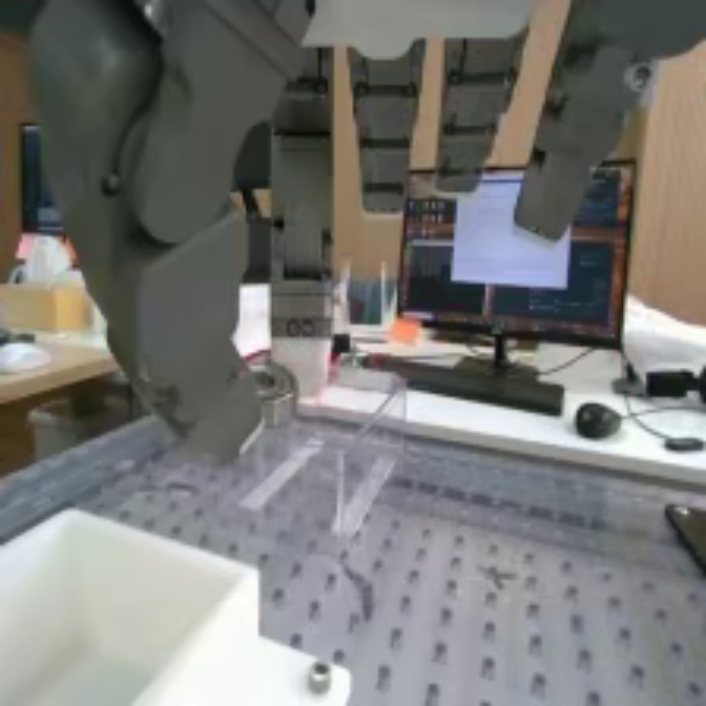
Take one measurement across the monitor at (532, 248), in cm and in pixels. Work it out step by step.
Physical span ≈ 52.1 cm
Edge pixels: (405, 239), (625, 255)
Span in the image = √((625 − 405)² + (255 − 239)²) = 221 px
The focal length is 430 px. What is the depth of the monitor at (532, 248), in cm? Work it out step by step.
Depth = focal length × physical span / span in the image = 430 × 52.1 / 221 = 101.4 cm
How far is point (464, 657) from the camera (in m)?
0.23
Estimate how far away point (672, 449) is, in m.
0.70
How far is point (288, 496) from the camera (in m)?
0.30
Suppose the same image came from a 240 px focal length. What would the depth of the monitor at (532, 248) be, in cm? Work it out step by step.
Depth = focal length × physical span / span in the image = 240 × 52.1 / 221 = 56.6 cm
